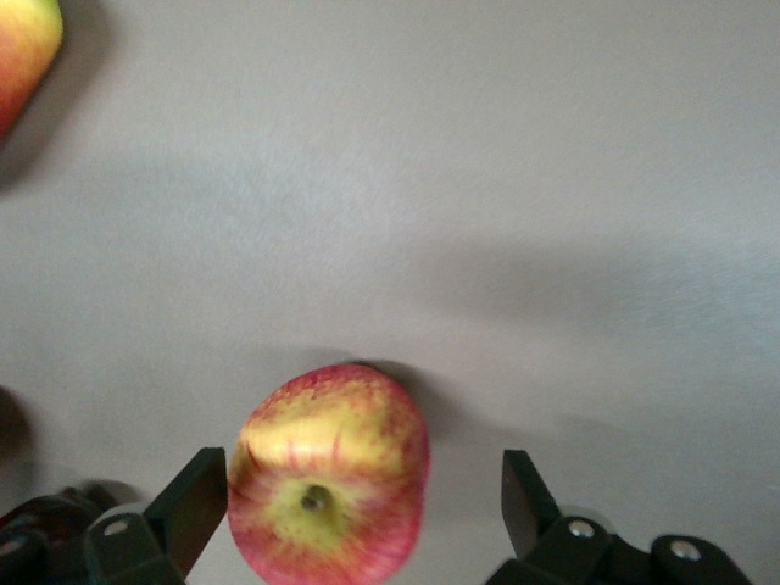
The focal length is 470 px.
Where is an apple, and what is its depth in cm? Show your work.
Position in the image: (332, 460)
Edges: (228, 474), (428, 474)
Span in pixels = 428 - 228 = 200 px
Physical span ≈ 6.4 cm
Depth = focal length × physical span / span in pixels = 470 × 6.4 / 200 = 15.0 cm
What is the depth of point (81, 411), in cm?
22.3
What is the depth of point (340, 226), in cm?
19.5
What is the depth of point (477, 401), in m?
0.196
